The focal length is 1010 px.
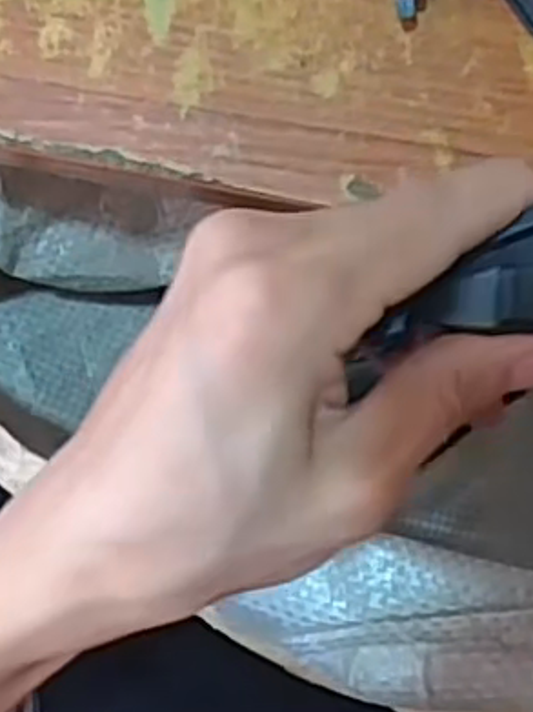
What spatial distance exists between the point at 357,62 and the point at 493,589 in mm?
191

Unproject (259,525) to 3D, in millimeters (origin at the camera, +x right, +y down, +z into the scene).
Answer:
(-1, 32, 193)

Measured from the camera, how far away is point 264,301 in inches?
7.14

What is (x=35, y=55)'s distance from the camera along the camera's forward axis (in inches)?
11.27

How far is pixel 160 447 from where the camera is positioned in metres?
0.192

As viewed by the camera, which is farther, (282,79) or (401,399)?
(282,79)

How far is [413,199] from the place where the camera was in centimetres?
20.0

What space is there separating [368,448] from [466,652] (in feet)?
0.509

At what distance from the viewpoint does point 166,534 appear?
19.4 centimetres

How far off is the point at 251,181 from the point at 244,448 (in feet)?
0.393

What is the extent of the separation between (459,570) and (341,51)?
0.188m

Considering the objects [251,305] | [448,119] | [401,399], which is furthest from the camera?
[448,119]

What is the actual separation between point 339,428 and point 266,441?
0.020m

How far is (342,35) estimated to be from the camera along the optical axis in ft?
0.944

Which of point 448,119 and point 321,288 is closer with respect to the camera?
point 321,288

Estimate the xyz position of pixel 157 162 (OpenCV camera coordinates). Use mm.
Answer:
(-31, -54, 286)

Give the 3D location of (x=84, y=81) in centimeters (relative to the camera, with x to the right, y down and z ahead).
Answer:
(-5.2, -7.8, 28.7)

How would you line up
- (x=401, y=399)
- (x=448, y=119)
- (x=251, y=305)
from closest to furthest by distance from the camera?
(x=251, y=305), (x=401, y=399), (x=448, y=119)

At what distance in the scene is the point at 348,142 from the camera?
287mm

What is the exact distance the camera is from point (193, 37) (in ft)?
0.940

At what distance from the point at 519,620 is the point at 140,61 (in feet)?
0.687

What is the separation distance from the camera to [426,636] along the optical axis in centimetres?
33.3

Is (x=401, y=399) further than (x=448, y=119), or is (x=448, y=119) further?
(x=448, y=119)
